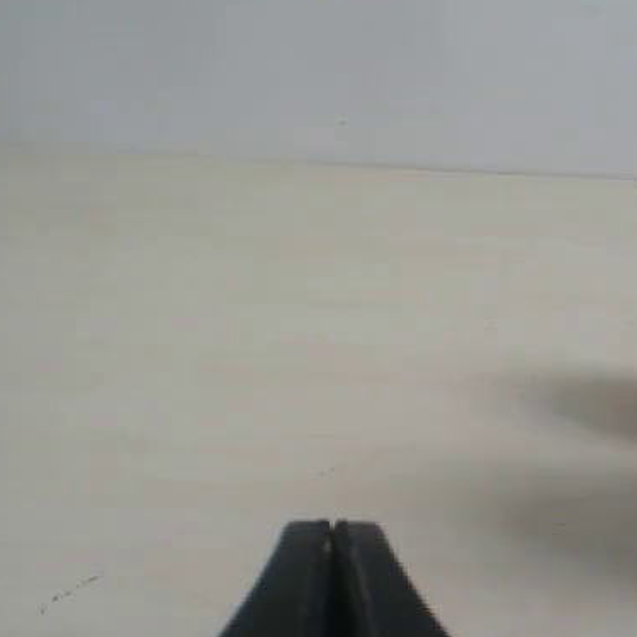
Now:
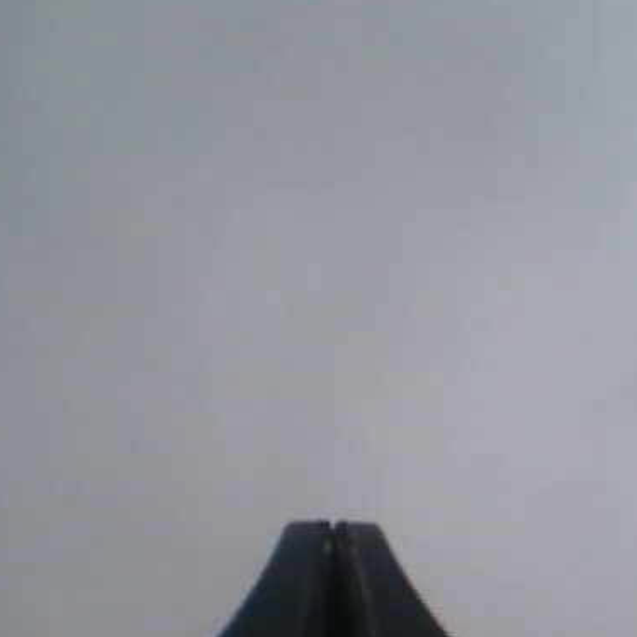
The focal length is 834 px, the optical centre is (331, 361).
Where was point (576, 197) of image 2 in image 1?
out of view
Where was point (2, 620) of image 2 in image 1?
[42, 101]
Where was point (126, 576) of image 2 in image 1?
[168, 28]
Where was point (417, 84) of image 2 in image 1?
out of view
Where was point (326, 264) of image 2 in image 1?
out of view
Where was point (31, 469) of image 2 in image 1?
out of view
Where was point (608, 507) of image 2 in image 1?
out of view
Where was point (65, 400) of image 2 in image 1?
out of view
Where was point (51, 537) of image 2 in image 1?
out of view
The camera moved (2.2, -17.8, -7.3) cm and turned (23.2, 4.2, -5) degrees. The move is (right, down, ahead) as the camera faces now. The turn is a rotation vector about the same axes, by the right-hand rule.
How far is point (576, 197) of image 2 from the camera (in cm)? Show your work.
Same point in image 1: out of view, so can't triangulate
Depth ≈ 61.7 cm
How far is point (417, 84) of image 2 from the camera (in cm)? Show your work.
Same point in image 1: out of view, so can't triangulate
Depth ≈ 59.9 cm
